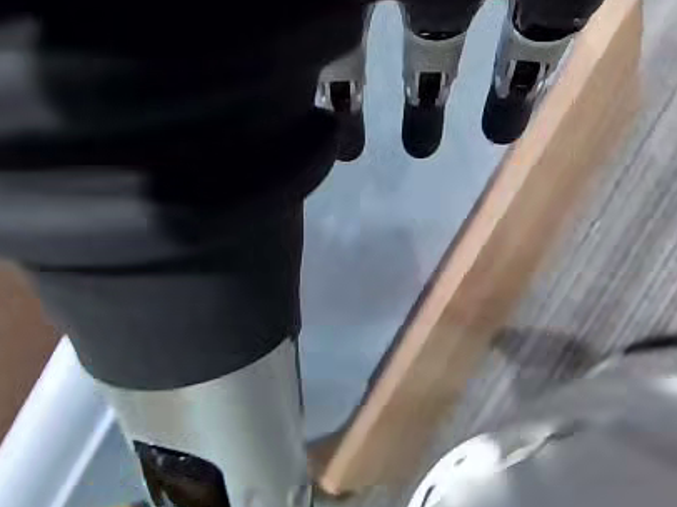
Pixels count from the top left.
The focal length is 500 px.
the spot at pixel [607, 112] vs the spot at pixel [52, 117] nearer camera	The spot at pixel [52, 117].
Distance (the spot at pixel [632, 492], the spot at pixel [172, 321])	13.1 centimetres.
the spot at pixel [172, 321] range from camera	6.3 centimetres.
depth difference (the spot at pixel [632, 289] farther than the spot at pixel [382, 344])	8.3 centimetres.
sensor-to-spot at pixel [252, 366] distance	7.0 centimetres.
